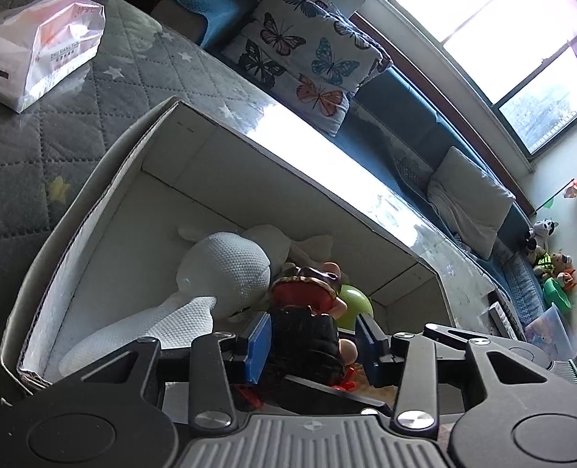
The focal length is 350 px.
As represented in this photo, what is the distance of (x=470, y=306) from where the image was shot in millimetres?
510

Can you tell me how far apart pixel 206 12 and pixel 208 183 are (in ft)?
3.273

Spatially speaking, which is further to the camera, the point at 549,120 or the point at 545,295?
the point at 549,120

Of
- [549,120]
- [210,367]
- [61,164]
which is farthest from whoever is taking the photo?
[549,120]

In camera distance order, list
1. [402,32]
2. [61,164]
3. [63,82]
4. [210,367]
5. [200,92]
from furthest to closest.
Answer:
[402,32]
[200,92]
[63,82]
[61,164]
[210,367]

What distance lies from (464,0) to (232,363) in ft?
9.411

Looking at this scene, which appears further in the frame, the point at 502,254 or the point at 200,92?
the point at 502,254

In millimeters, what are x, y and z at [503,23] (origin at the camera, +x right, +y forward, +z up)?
(1630, 1939, 1664)

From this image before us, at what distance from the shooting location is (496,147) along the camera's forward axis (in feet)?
7.921

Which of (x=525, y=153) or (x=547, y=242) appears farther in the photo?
(x=525, y=153)

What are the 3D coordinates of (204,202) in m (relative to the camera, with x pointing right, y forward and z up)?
(-0.065, 0.263, 0.024)

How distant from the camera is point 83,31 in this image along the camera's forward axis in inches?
8.96

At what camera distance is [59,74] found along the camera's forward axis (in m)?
0.226

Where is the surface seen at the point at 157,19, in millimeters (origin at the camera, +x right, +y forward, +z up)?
(-443, 922, 700)

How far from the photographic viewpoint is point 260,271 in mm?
199

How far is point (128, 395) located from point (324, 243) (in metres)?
0.226

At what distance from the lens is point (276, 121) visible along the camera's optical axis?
448 millimetres

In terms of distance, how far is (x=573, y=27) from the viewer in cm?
172.9

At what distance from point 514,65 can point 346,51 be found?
1.840 meters

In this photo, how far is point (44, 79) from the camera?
0.670 feet

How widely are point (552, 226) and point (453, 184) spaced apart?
1051 millimetres

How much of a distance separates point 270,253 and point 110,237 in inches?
4.19

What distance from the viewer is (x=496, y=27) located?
1981 millimetres
